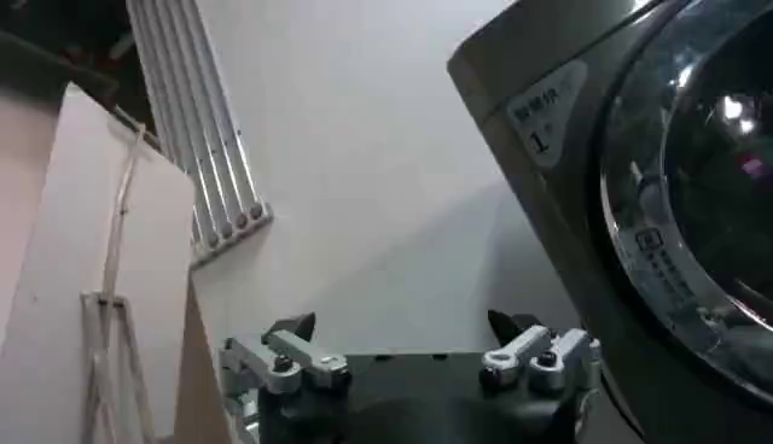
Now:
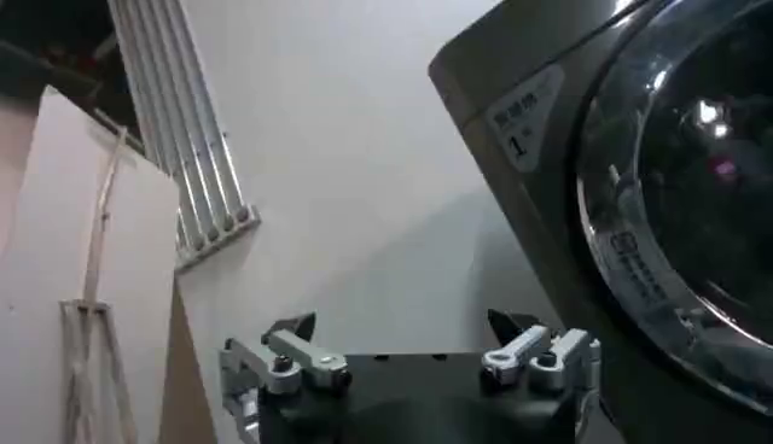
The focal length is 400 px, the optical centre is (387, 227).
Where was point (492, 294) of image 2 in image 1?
[505, 293]
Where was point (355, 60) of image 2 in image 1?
[370, 59]
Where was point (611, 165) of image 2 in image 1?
[632, 163]
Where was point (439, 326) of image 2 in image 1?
[451, 325]
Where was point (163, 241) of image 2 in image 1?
[179, 237]
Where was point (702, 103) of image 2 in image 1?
[727, 98]
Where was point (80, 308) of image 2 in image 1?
[99, 301]
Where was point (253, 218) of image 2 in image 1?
[266, 216]
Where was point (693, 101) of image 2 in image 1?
[719, 97]
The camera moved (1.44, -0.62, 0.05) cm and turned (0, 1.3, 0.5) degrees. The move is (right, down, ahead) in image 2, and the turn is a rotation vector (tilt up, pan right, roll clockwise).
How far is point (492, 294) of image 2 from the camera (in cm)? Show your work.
Match in image 1: (505, 293)
Lens distortion: small
Without the rotation = (505, 293) rotated by (0, -1.3, -0.5) degrees = (496, 292)
Shift in x = 496 - 492 = 4 px, too small to triangulate
Depth: about 129.4 cm
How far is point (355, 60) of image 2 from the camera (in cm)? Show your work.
Match in image 1: (370, 59)
Lens distortion: small
Without the rotation = (370, 59) rotated by (0, -1.3, -0.5) degrees = (359, 59)
Shift in x = 359 - 355 = 4 px, too small to triangulate
Depth: about 163.3 cm
